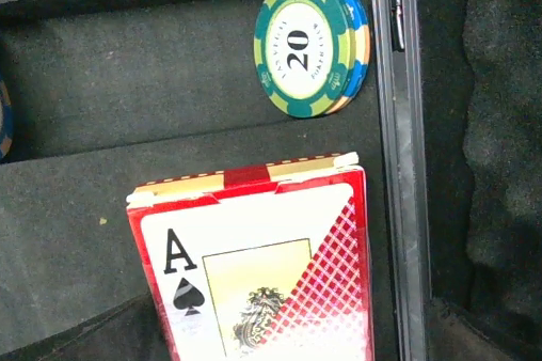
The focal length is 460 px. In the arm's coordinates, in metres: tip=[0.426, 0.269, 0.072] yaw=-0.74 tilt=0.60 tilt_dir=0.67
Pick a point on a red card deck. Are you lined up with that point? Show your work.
Red card deck: at (252, 231)
Where the gripper would land if lowered vertically: (288, 307)
Error right in the picture ≈ -0.010 m
Error up in the picture ≈ 0.027 m
Picture right, in the arm's axes = (cos(yaw), sin(yaw)) = (cos(-0.74), sin(-0.74)) = (0.738, -0.674)
Picture up, in the arm's axes = (-sin(yaw), cos(yaw)) = (0.674, 0.738)
Move = error right · picture right + error up · picture up = -0.010 · (0.738, -0.674) + 0.027 · (0.674, 0.738) = (0.011, 0.027) m
New position = tip + move = (0.426, 0.269) + (0.011, 0.027) = (0.437, 0.296) m
Length of the move = √(0.011² + 0.027²) = 0.029 m
Lined up (within 0.02 m)? 0.029 ≥ 0.02, so no
